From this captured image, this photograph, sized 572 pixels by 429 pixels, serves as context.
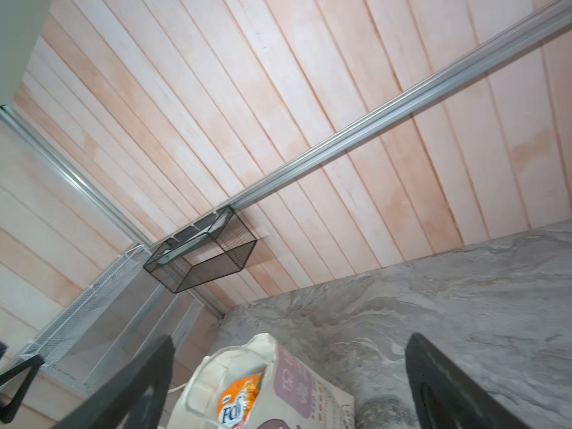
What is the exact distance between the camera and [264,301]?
910 millimetres

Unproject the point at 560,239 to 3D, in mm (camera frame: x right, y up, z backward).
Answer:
(526, -45, -447)

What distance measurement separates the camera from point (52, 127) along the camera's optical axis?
2.455 ft

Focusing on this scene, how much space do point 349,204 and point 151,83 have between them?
556 mm

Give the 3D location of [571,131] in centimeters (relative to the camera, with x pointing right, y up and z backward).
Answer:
(48.1, 13.0, -39.0)

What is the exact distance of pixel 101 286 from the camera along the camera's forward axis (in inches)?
28.77

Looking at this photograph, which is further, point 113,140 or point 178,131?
point 113,140

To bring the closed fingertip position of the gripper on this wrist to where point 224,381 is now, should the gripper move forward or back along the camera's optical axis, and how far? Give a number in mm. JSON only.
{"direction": "forward", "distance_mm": 332}

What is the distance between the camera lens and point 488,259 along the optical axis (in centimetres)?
50.3

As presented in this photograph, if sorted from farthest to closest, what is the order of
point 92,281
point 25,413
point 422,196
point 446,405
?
point 92,281 → point 25,413 → point 422,196 → point 446,405

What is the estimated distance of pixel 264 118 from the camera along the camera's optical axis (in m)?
0.558

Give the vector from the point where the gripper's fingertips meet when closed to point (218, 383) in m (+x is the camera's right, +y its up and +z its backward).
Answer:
(-0.122, -0.231, -0.339)

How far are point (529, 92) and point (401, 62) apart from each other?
0.209m

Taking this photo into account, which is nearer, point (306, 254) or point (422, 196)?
point (422, 196)

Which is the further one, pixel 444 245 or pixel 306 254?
pixel 306 254

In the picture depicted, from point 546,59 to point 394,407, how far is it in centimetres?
58.3

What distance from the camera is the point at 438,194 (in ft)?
1.711

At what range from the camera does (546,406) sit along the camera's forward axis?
0.320 m

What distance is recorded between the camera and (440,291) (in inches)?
20.43

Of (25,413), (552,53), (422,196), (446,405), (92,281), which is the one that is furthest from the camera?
(92,281)

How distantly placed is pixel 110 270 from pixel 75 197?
0.265 meters

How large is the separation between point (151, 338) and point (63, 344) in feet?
0.693

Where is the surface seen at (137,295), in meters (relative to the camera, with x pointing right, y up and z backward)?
(-0.491, -0.251, -0.810)

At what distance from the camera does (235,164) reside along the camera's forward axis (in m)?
0.640

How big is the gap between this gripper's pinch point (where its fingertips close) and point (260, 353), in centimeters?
34.4

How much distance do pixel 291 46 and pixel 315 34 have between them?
0.166 ft

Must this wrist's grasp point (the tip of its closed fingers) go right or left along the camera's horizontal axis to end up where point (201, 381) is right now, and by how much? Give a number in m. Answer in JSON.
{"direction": "left", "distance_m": 0.156}
